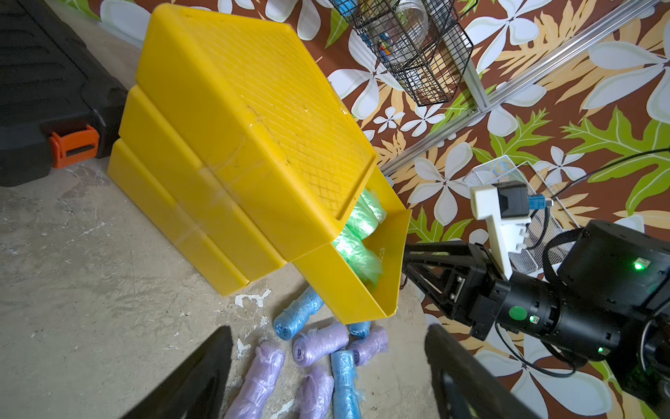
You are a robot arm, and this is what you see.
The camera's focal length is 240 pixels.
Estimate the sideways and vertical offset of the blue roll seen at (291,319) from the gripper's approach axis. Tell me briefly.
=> Shift 60 mm left and 209 mm down.
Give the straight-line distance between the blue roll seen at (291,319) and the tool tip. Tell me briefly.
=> 280 mm away.
